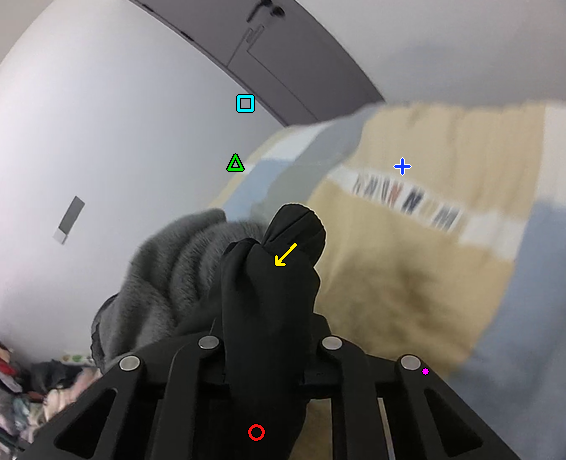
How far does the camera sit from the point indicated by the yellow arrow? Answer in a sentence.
The point indicated by the yellow arrow has a depth from the camera of 10.4 cm.
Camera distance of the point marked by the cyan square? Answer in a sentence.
The z-distance from the camera to the point marked by the cyan square is 151.3 cm.
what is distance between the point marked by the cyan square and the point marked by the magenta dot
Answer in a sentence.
The distance from the point marked by the cyan square to the point marked by the magenta dot is 170.7 cm.
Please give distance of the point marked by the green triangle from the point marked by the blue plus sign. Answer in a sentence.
The real-world distance between the point marked by the green triangle and the point marked by the blue plus sign is approximately 144.5 cm.
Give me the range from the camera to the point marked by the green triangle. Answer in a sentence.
Relative to the camera, the point marked by the green triangle sits at a depth of 158.6 cm.
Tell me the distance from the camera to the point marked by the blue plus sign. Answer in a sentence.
The picture puts the point marked by the blue plus sign at a depth of 25.6 cm.
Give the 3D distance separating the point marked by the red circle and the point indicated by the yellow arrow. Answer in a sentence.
Measured point to point, the point marked by the red circle and the point indicated by the yellow arrow are 6.5 cm apart.
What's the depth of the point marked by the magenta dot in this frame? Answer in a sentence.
The camera is separated from the point marked by the magenta dot by 6.6 cm.
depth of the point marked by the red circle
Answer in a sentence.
The distance between the lens and the point marked by the red circle is 6.4 cm.
